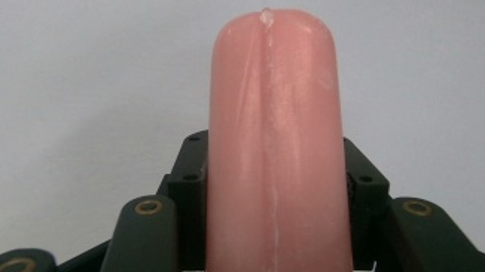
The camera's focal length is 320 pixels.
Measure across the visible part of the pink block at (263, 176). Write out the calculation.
Real size ~ 3.3 cm
Edge pixels: (209, 176), (344, 176)
Size in the image = 344 - 209 = 135 px
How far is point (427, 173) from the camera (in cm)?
15.6
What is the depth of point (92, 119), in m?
0.14
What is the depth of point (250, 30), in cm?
8.3
